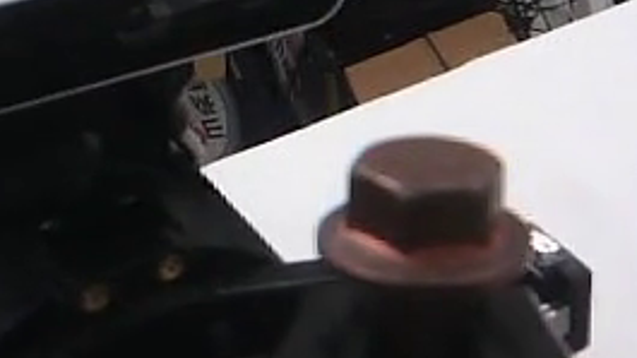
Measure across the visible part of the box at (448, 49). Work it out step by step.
Real span ~ 28.3 cm
Edges: (353, 87), (505, 27)
Span in the image = sqrt((505 - 353)**2 + (87 - 27)**2) = 163 px
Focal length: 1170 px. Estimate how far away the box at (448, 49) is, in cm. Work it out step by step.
Depth = focal length * real span / span in the image = 1170 * 28.3 / 163 = 203.1 cm
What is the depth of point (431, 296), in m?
0.11
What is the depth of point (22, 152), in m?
0.21
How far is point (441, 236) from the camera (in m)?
0.11
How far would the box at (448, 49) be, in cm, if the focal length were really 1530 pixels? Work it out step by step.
Depth = focal length * real span / span in the image = 1530 * 28.3 / 163 = 265.6 cm
